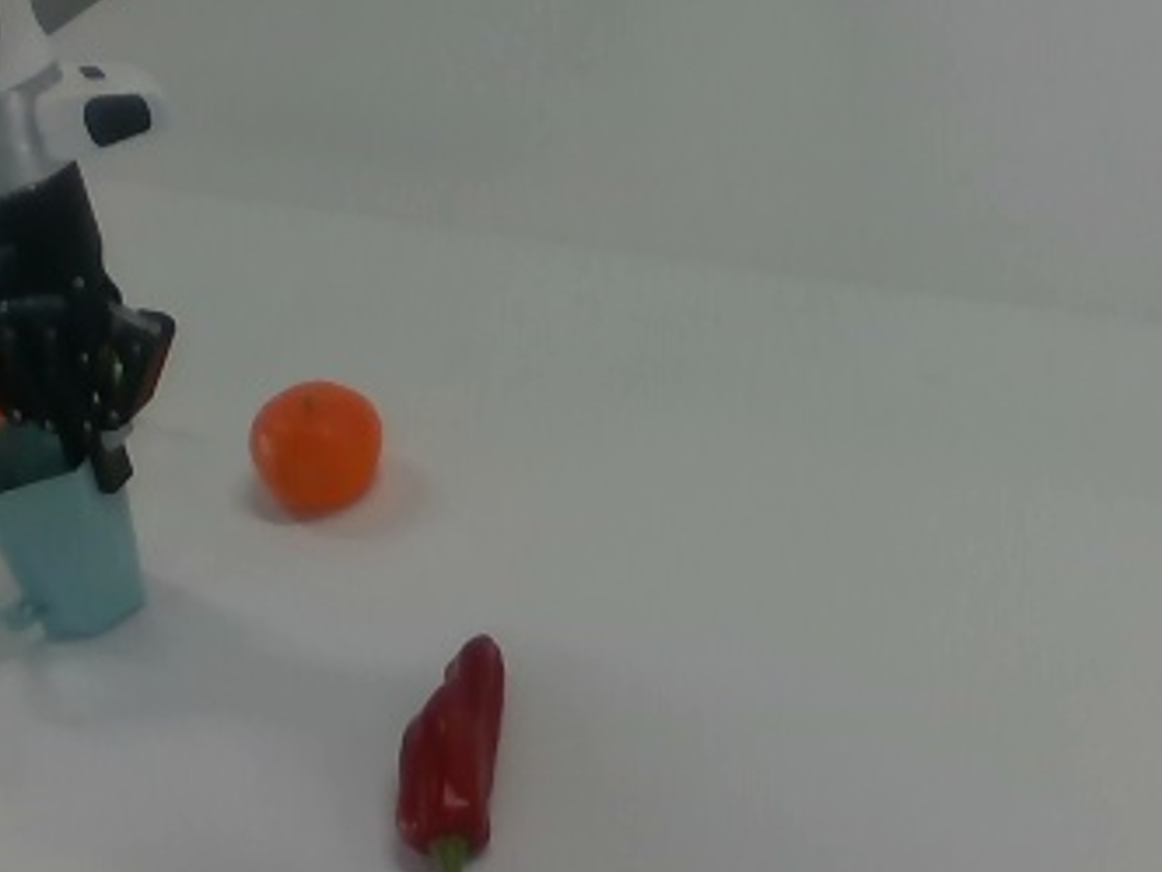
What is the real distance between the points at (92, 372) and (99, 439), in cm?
3.7
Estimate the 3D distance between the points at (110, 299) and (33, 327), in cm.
4.3
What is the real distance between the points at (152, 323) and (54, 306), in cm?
5.0
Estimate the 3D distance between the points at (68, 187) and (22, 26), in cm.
8.2
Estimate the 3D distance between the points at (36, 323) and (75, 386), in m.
0.037
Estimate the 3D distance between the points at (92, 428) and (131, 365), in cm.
5.2
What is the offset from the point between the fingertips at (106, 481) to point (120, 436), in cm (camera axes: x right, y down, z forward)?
1.1, -2.5, -1.7
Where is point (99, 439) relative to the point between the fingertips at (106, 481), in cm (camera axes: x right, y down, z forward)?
0.2, -2.3, -2.5
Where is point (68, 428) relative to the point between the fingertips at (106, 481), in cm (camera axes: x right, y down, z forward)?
-1.6, -2.8, -1.9
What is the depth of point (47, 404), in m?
1.093
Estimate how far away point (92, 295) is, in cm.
105.1
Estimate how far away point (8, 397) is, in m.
1.100
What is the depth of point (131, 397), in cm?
107.0
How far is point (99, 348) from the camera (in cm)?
107.0
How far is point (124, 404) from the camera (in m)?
1.074
